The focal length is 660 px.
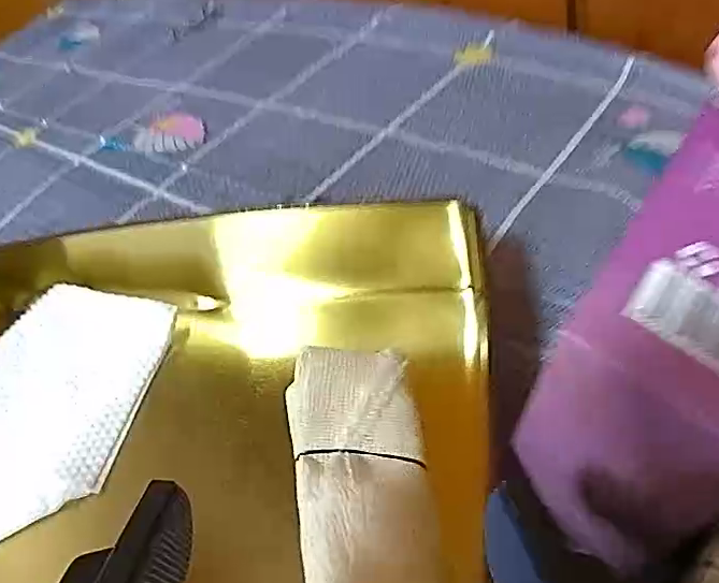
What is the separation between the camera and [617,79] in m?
0.373

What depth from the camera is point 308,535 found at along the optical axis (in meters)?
0.195

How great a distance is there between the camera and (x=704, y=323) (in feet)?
0.435

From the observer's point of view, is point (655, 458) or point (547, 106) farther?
point (547, 106)

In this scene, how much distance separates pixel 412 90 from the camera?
40.5cm

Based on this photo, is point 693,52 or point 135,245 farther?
point 693,52

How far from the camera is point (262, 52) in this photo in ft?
1.624

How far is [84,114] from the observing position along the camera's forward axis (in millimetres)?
494

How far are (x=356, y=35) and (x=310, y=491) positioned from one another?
14.94 inches

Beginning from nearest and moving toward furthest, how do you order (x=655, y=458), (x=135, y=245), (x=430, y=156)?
(x=655, y=458)
(x=135, y=245)
(x=430, y=156)

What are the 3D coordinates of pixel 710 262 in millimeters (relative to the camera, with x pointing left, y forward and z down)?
(-84, 142, -8)

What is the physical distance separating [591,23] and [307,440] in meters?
0.382

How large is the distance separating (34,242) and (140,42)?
0.362 meters

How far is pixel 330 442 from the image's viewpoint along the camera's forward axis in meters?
0.211

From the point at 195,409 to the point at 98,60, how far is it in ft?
1.491

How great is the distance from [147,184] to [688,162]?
32.2cm

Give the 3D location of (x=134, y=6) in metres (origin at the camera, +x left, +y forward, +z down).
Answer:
(0.252, 0.672, -0.326)

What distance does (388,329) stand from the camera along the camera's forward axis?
0.884ft

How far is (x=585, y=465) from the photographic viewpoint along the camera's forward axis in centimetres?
15.5

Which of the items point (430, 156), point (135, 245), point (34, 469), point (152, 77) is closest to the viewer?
point (34, 469)

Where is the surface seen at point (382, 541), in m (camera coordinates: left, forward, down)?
(-0.007, 0.186, 0.074)

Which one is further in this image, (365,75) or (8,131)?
(8,131)

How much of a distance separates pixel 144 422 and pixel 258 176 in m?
0.168
